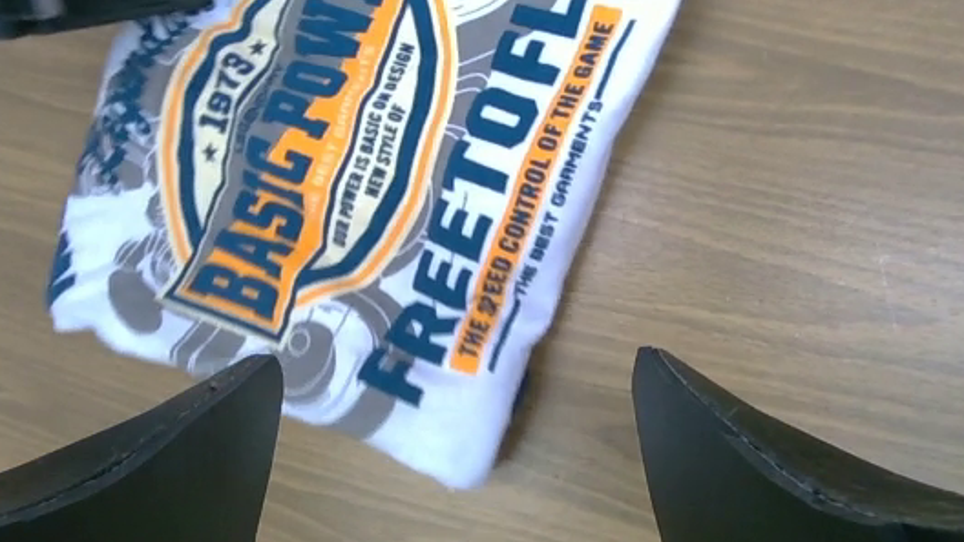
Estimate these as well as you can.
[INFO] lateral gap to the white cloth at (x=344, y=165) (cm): left 5
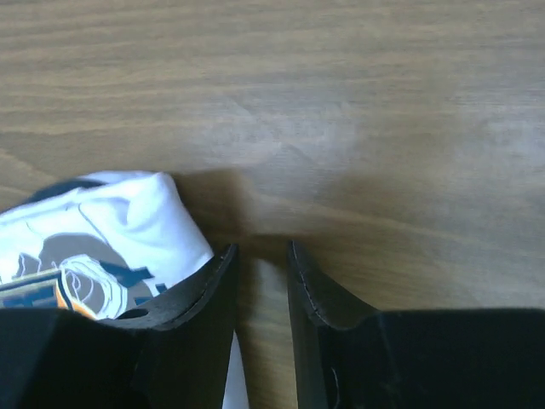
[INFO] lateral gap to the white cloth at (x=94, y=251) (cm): left 8
